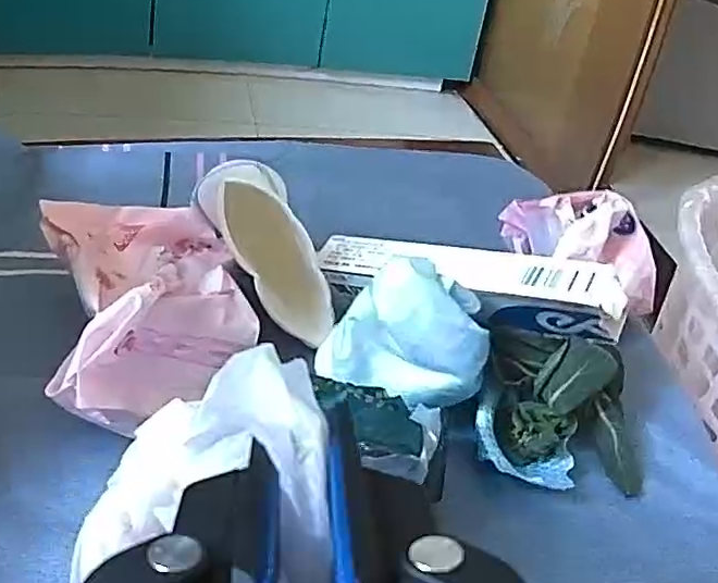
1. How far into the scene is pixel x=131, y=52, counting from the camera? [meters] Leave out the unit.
1.488
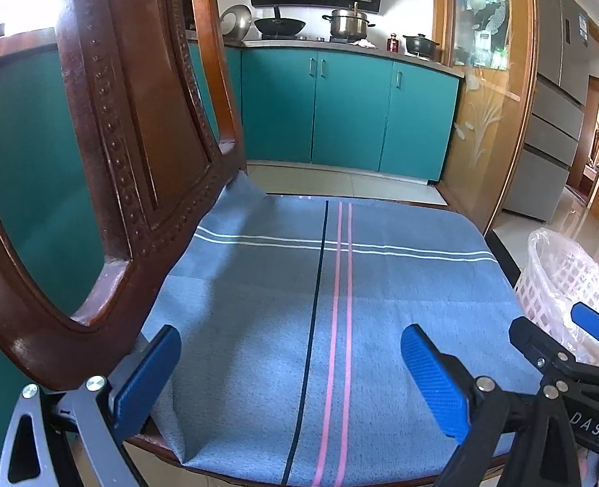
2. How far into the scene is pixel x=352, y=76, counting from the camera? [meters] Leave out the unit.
1.263
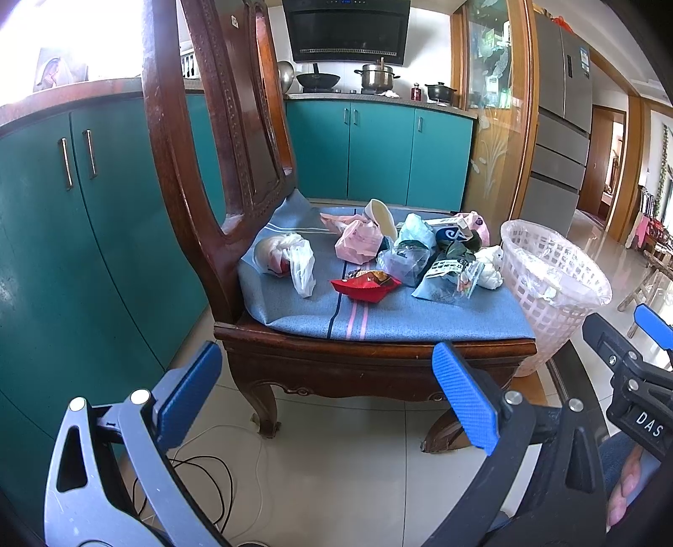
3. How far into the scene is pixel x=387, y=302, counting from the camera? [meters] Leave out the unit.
0.325
